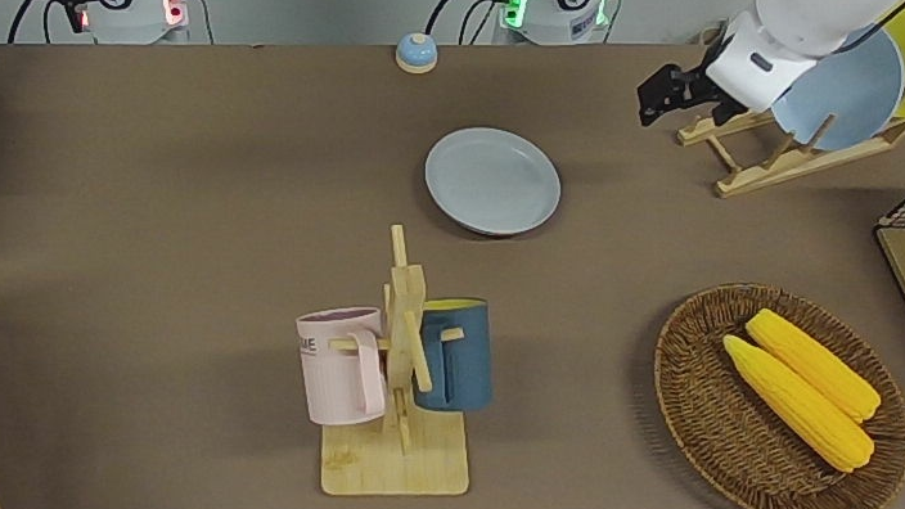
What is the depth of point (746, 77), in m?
0.723
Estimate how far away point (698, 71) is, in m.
0.826
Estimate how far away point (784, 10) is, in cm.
69.6
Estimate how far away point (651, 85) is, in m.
0.856
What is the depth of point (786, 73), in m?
0.723
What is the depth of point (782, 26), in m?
0.705
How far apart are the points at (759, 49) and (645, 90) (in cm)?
15.5
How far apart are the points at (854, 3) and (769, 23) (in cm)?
7.6
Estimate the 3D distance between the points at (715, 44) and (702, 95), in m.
0.064
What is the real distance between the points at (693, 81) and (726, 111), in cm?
10.7
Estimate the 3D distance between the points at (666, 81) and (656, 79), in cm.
1.6
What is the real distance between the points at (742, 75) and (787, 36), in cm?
4.8
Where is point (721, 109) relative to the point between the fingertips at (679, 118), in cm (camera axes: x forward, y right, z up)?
-1.1, 4.5, 1.0
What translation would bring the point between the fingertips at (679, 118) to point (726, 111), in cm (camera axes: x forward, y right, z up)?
-2.1, 4.6, 0.7
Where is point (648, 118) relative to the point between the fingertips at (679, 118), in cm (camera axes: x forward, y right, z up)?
-2.6, -4.6, -0.2
